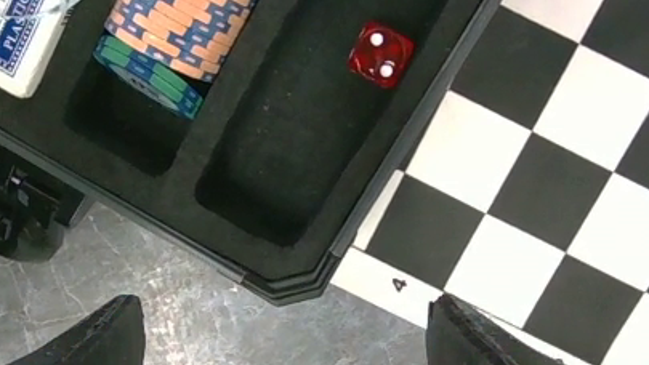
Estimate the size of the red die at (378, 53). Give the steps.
Actual size ≈ 1.8 cm
Edge pixels: (357, 43), (405, 67)
Size in the image = √((405 - 357)² + (67 - 43)²) = 54 px
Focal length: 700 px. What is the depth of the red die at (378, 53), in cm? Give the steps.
Distance from the camera = focal length · actual size / size in the image = 700 · 1.8 / 54 = 23.3 cm
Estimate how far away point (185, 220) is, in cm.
24.2
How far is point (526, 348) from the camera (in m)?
0.110
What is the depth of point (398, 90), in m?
0.227
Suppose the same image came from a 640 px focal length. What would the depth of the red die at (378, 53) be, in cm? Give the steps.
Distance from the camera = focal length · actual size / size in the image = 640 · 1.8 / 54 = 21.3 cm
